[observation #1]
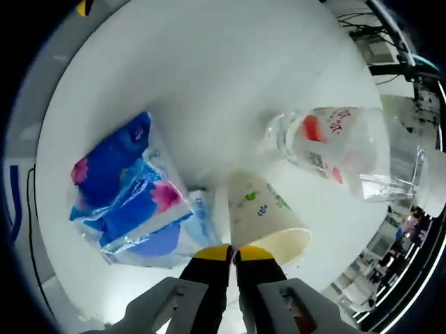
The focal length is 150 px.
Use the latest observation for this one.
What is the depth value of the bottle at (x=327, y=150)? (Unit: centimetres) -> ~7.2 cm
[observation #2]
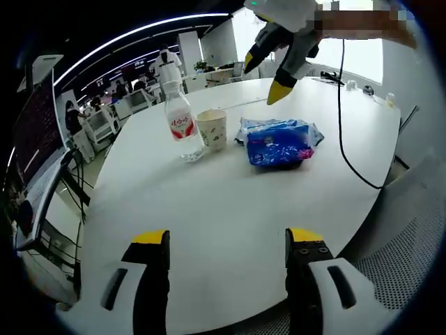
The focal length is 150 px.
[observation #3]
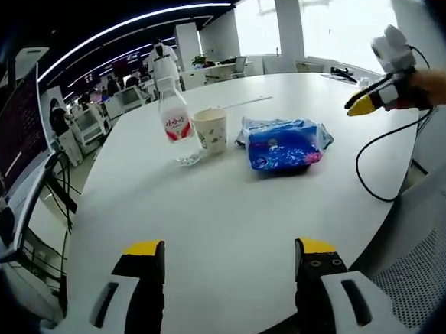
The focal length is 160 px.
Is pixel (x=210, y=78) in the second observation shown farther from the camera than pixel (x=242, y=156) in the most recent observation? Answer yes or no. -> yes
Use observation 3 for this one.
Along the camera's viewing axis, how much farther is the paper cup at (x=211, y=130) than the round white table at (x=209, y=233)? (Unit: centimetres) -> ~9.7 cm
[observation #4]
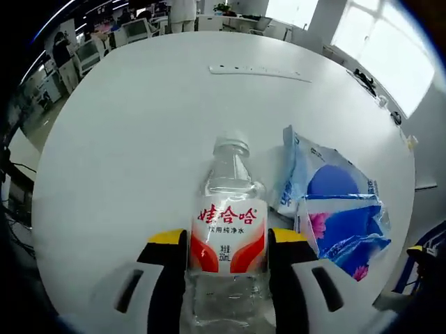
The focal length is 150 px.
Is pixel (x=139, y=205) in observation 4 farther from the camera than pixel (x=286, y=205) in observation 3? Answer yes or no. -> no
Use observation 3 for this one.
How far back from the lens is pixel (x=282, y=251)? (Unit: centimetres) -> ~16.5 cm
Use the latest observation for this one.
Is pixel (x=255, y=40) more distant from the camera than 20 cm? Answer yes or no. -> yes
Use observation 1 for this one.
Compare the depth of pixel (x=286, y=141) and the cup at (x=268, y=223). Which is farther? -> pixel (x=286, y=141)
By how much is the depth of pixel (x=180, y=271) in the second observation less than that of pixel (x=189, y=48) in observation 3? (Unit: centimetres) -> 444.6 cm
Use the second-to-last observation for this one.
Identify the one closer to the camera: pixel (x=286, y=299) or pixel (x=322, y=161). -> pixel (x=286, y=299)
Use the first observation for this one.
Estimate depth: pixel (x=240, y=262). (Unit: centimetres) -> ~7.3 cm
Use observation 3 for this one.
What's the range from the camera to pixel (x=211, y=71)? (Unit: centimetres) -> ~326.4 cm
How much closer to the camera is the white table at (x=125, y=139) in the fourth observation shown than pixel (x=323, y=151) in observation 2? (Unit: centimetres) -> 12.5 cm
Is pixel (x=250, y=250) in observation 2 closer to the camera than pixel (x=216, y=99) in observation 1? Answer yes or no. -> no
